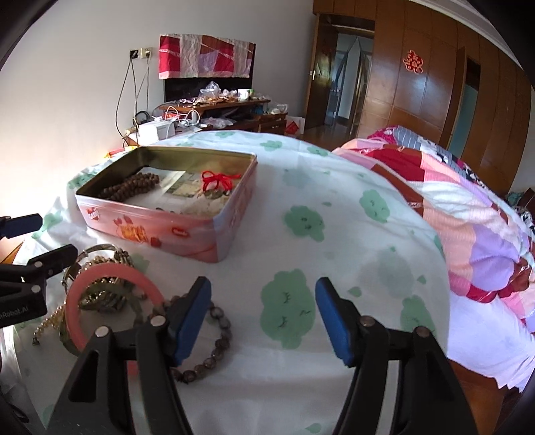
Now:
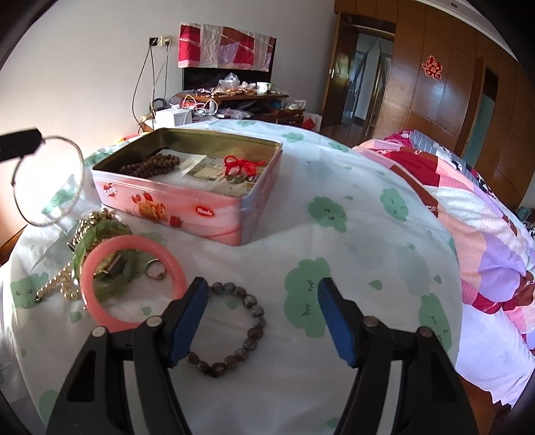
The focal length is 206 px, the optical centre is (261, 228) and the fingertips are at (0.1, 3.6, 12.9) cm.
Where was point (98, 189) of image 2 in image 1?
[83, 212]
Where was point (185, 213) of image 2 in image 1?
[163, 234]
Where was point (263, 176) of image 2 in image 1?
[236, 191]
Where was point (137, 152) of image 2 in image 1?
[118, 172]
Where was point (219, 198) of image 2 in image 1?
[192, 219]
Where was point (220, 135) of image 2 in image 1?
[196, 151]
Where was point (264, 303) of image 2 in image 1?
[240, 317]
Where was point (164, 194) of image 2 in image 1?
[142, 217]
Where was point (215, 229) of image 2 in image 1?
[192, 248]
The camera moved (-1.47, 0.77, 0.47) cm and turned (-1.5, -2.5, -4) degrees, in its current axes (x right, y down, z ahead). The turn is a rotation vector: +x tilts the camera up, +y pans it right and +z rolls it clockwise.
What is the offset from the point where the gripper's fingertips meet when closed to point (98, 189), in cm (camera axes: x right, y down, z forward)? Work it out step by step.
Match in image 1: (83, 212)
Lens distortion: too large to triangulate
Depth ≈ 17.7 cm
Right of the camera ≈ -18.6 cm
Down from the camera ≈ -4.4 cm
Offset = (right, down, depth) - fingertips = (-18.6, -4.4, 17.7) - (0.1, 3.6, 12.9) = (-18.7, -8.0, 4.8) cm
Is that point where the fingertips would close? no
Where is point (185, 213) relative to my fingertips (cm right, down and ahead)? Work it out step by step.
Match in image 1: (163, 234)
Lens distortion: too large to triangulate
Depth ≈ 16.1 cm
Right of the camera ≈ -6.3 cm
Down from the camera ≈ -1.2 cm
Offset = (right, down, depth) - fingertips = (-6.3, -1.2, 16.1) - (0.1, 3.6, 12.9) = (-6.4, -4.8, 3.2) cm
Is that point where the fingertips would close? no
